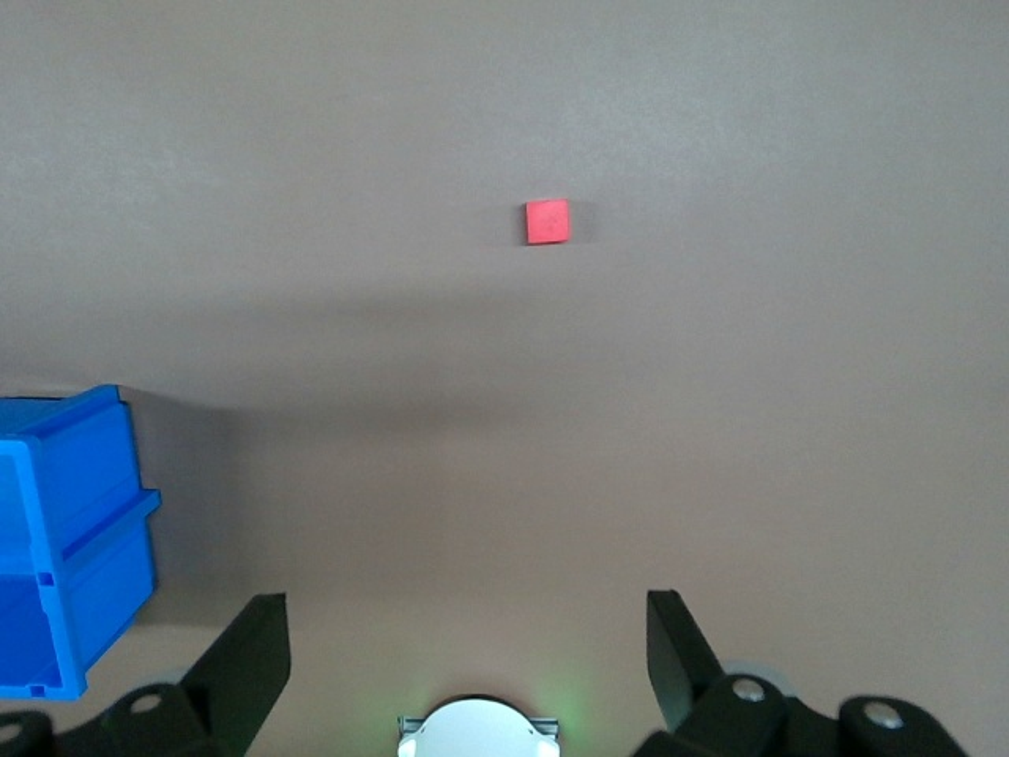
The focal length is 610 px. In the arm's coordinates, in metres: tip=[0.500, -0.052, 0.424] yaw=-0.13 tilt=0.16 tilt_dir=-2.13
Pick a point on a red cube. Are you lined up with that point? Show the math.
Red cube: at (547, 221)
Going straight down, the gripper lands at: (522, 325)
Gap right in the picture ≈ 0.023 m
Gap up in the picture ≈ 0.095 m
Picture right, in the arm's axes = (cos(yaw), sin(yaw)) = (cos(-0.13), sin(-0.13)) = (0.992, -0.130)
Picture up, in the arm's axes = (-sin(yaw), cos(yaw)) = (0.130, 0.992)
Move = gap right * picture right + gap up * picture up = 0.023 * (0.992, -0.130) + 0.095 * (0.130, 0.992) = (0.035, 0.091) m
Target = tip + move = (0.500, -0.052) + (0.035, 0.091) = (0.535, 0.039) m
Length of the move = sqrt(0.035^2 + 0.091^2) = 0.097 m
Lined up (within 0.02 m)? 0.097 >= 0.02, so no
